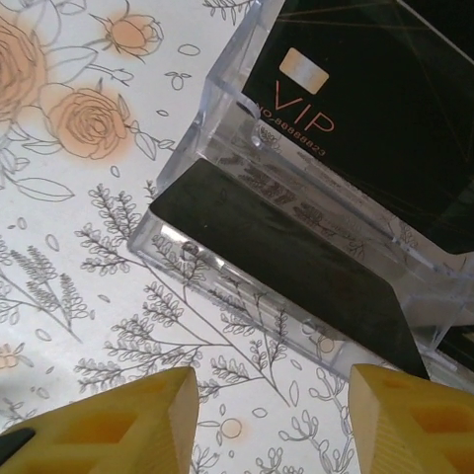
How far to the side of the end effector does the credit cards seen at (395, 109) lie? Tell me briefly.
0.028 m right, approximately.
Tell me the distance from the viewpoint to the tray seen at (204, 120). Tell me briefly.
0.157 m from the camera.
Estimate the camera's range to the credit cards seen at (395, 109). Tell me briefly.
That's 0.089 m.
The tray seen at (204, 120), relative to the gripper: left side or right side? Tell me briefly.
It's left for the tray seen at (204, 120).
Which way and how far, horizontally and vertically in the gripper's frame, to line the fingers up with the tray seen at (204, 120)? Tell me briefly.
You'd move 0.027 m left and 0.048 m up.
